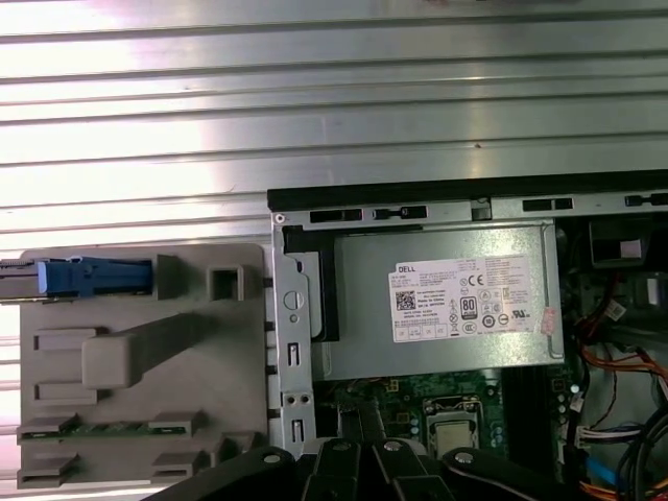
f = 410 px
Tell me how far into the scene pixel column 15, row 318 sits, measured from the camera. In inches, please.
Approx. 14.6 in.
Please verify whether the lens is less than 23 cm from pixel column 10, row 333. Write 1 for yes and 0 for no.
0
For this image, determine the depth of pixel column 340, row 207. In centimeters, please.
Approx. 21.3 cm.
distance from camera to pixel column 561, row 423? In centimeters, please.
Approx. 35.0 cm.
